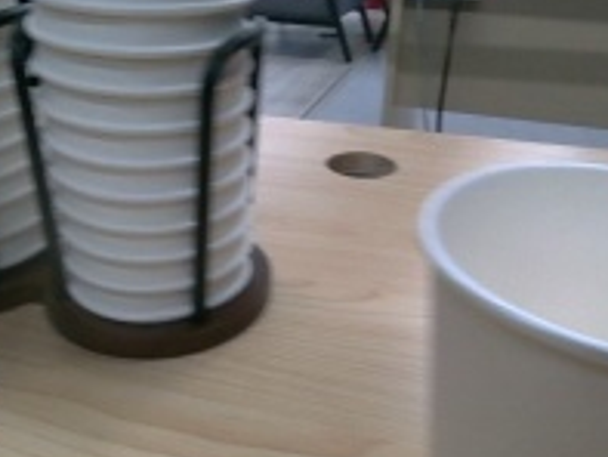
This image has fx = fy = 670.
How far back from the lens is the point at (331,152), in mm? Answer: 493
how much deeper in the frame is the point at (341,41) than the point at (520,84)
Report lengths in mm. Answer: 1803
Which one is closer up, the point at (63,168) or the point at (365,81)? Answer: point at (63,168)
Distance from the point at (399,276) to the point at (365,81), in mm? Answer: 2826
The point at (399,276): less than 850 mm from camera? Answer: yes
